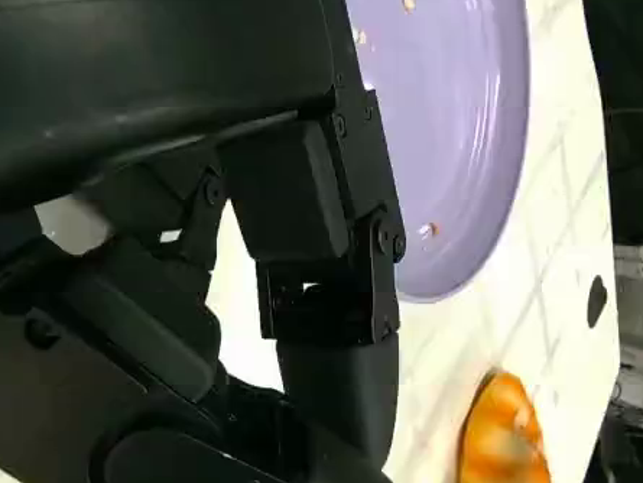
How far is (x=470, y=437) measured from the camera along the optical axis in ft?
1.25

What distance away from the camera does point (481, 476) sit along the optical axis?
372 millimetres

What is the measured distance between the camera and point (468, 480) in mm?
375

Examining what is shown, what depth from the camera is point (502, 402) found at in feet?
1.27

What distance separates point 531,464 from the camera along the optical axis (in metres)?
0.37

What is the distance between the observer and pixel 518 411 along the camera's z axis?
392 millimetres
